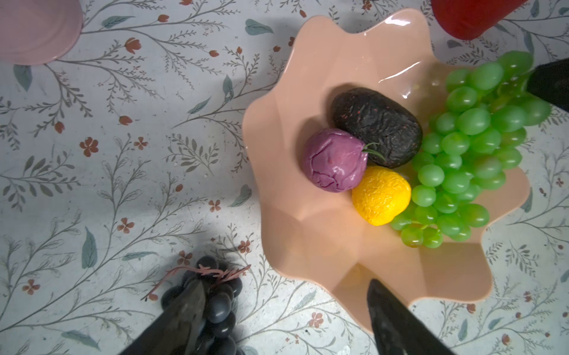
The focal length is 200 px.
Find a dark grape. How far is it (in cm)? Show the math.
Location: (218, 304)
Edge pixels: (211, 298), (225, 318)
Size in the image = √((225 − 211)² + (318 − 298)²) = 24 px
Physical size ≈ 1.7 cm
Distance from the camera = focal length × physical size ÷ size in the image = 200 × 1.7 ÷ 24 = 14.2 cm
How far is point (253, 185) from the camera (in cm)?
21.1
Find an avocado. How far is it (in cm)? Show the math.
Location: (379, 129)
Edge pixels: (345, 91), (410, 159)
Size in the image = √((410 − 345)² + (159 − 91)²) = 94 px
Physical size ≈ 8.4 cm
Distance from the camera = focal length × physical size ÷ size in the image = 200 × 8.4 ÷ 94 = 17.9 cm
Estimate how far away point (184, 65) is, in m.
0.211
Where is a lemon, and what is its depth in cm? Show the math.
Location: (382, 195)
Edge pixels: (364, 219), (397, 173)
Size in the image = √((397 − 364)² + (219 − 173)²) = 57 px
Physical size ≈ 4.9 cm
Distance from the camera = focal length × physical size ÷ size in the image = 200 × 4.9 ÷ 57 = 17.2 cm
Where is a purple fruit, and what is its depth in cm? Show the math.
Location: (334, 164)
Edge pixels: (303, 148), (364, 172)
Size in the image = √((364 − 303)² + (172 − 148)²) = 66 px
Physical size ≈ 5.6 cm
Distance from the camera = focal length × physical size ÷ size in the image = 200 × 5.6 ÷ 66 = 17.0 cm
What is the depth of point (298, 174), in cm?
19.9
